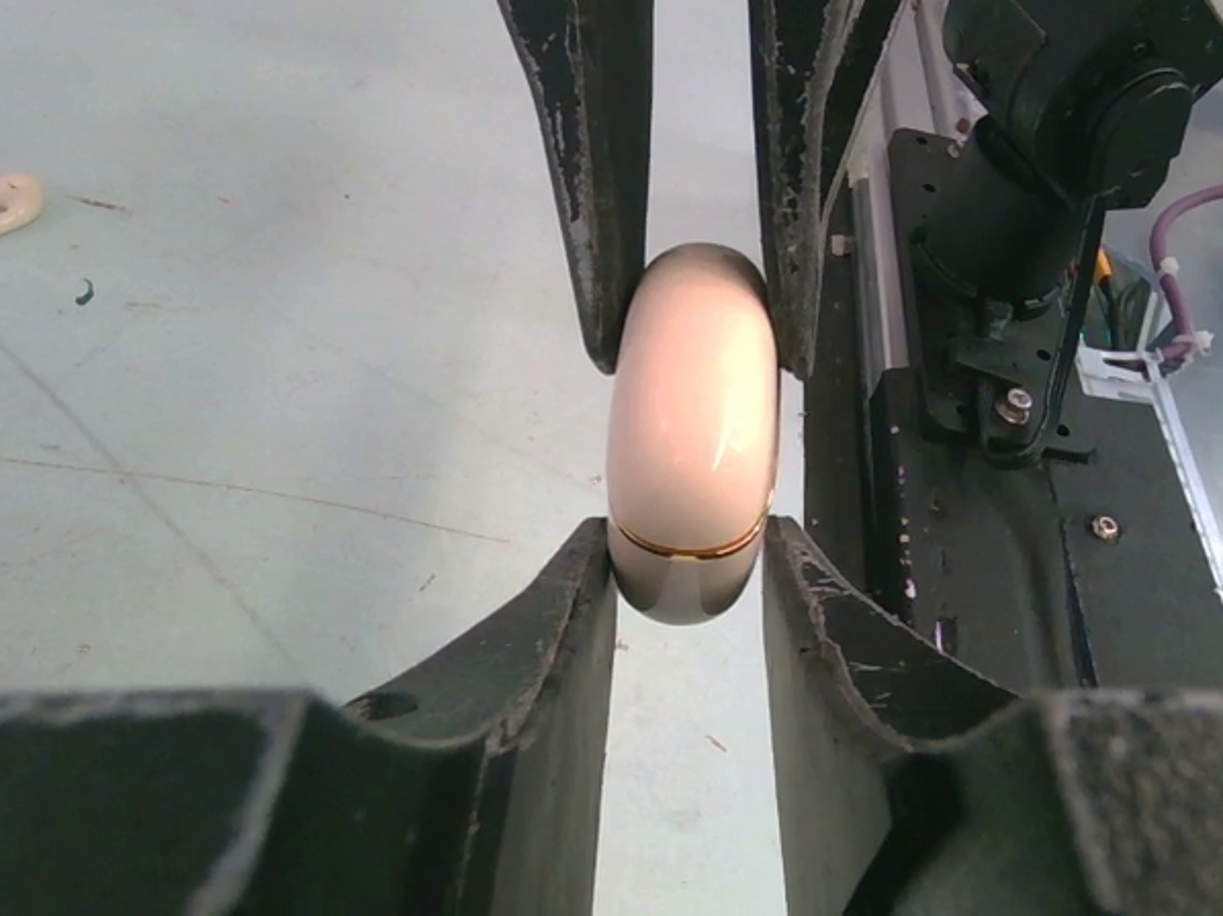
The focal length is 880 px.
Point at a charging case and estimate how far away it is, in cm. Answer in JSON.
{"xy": [690, 436], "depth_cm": 10.9}
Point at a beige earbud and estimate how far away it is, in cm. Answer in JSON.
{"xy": [9, 201], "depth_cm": 30.9}
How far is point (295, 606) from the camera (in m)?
0.243
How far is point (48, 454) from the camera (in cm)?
25.6
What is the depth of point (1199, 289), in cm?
43.3
